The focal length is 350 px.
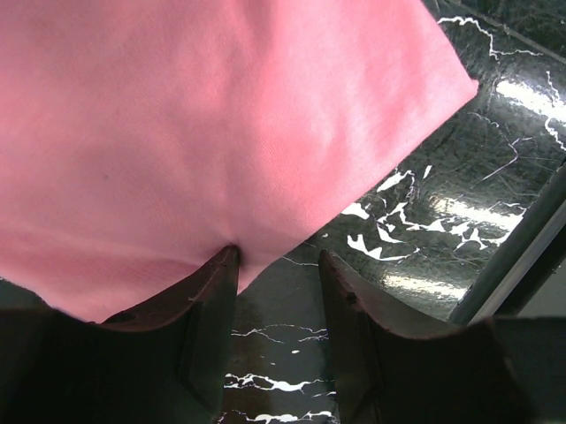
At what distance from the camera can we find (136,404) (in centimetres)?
5.7

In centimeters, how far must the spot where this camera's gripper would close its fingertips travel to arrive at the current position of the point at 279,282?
2.4

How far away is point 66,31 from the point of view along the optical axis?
0.100 m

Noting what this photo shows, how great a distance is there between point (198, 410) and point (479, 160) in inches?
5.77

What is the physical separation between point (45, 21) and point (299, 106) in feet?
0.256

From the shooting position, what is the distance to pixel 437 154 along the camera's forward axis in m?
0.147

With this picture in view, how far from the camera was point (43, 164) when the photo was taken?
11.7cm

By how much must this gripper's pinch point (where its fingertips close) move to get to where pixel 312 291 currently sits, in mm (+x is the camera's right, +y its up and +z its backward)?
(16, -20, -26)

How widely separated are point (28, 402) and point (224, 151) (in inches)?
3.71

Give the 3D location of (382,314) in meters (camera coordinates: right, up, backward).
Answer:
(0.023, -0.023, -0.081)

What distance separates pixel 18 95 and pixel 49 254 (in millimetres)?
61

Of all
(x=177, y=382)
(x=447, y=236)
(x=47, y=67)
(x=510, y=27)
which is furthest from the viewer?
(x=447, y=236)

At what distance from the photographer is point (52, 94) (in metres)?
0.108

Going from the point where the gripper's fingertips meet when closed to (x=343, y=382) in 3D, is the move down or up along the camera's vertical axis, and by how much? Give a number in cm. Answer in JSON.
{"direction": "down", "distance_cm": 3.2}

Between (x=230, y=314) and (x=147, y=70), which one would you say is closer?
(x=147, y=70)

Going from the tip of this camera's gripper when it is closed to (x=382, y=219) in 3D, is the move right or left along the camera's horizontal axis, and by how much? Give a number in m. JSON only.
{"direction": "right", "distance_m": 0.047}

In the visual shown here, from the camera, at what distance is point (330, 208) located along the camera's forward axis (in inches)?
5.10

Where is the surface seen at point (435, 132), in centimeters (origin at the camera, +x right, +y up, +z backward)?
(6.3, 3.4, -14.3)

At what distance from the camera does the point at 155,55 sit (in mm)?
105

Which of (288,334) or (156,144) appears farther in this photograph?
(288,334)

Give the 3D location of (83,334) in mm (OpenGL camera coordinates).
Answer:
(-24, -14, -41)

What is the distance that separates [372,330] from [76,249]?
11.9cm

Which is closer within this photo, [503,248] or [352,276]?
[352,276]

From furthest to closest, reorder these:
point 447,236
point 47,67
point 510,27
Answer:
point 447,236, point 510,27, point 47,67

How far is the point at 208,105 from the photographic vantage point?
0.112m

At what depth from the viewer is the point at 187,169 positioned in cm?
12.2

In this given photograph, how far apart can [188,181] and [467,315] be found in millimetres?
181
